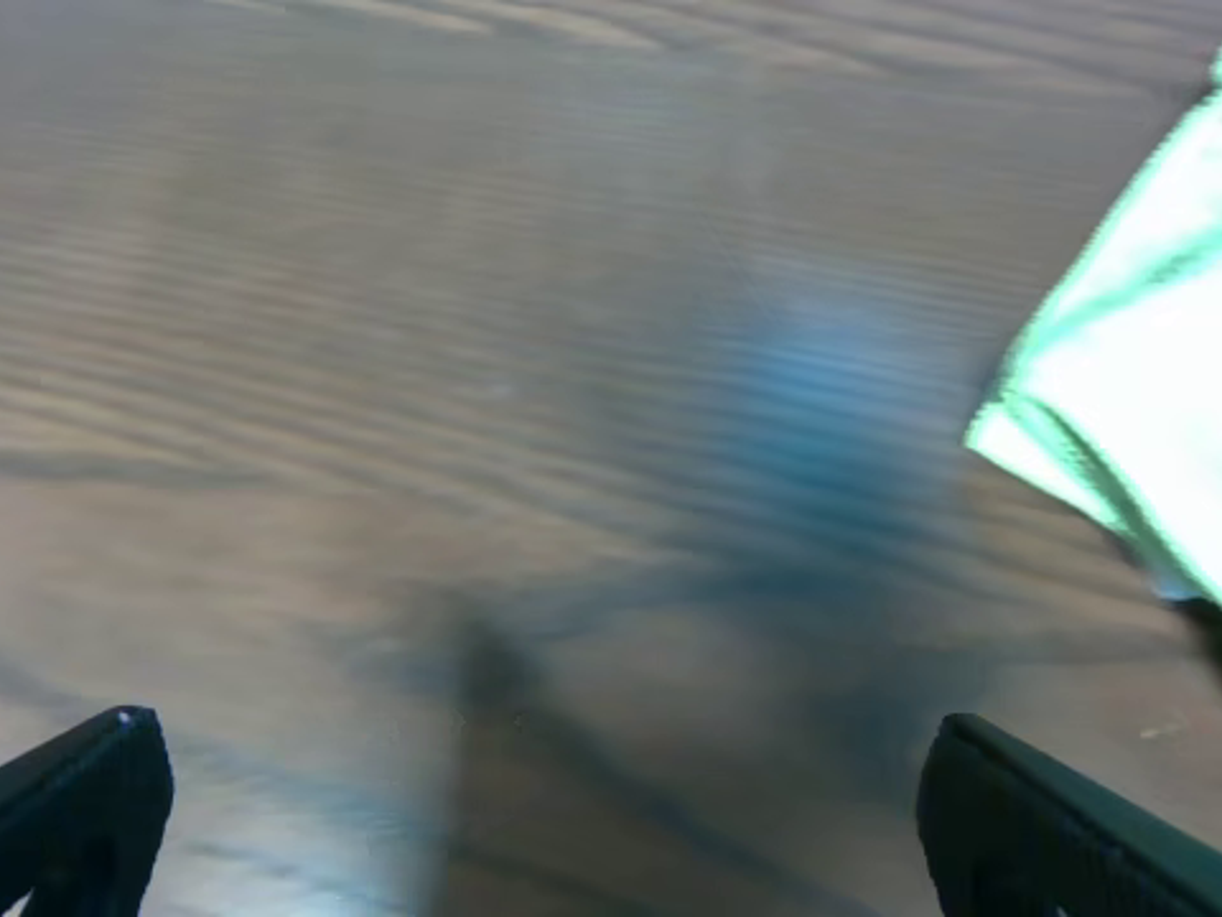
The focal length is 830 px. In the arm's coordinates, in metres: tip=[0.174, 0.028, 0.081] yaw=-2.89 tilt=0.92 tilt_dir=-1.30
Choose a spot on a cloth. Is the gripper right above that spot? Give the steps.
Cloth: pixel (1167, 403)
Going straight down, the gripper lands at: (543, 811)
Gap right in the image ~ 0.152 m
Gap up in the image ~ 0.090 m
Image right, in the arm's axes = (cos(yaw), sin(yaw)) = (cos(-2.89), sin(-2.89)) = (-0.969, -0.249)
Image up, in the arm's axes = (-sin(yaw), cos(yaw)) = (0.249, -0.969)
Move = gap right * image right + gap up * image up = 0.152 * (-0.969, -0.249) + 0.090 * (0.249, -0.969) = (-0.125, -0.125) m
New position = tip + move = (0.174, 0.028) + (-0.125, -0.125) = (0.049, -0.097) m
Distance to move = sqrt((-0.125)**2 + (-0.125)**2) = 0.177 m
Lined up (within 0.02 m)? 0.177 >= 0.02, so no
